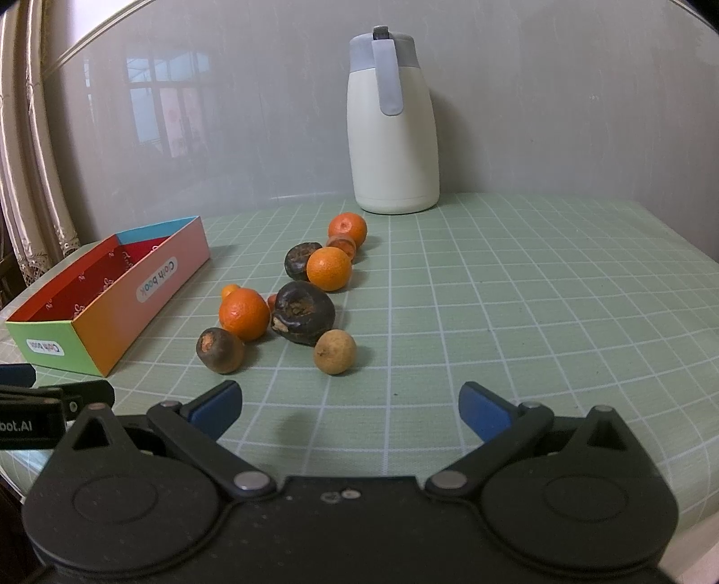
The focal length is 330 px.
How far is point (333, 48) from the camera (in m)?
0.416
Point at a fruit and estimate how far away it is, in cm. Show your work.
Position in the image: (304, 312)
Edge pixels: (287, 339), (318, 288)
Span in pixels = √((318 - 287)² + (339 - 288)²) = 60 px
Real span ≈ 4.2 cm
Distance = focal length × real span / span in pixels = 330 × 4.2 / 60 = 23.1 cm
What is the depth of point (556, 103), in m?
0.402
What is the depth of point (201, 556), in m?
0.035
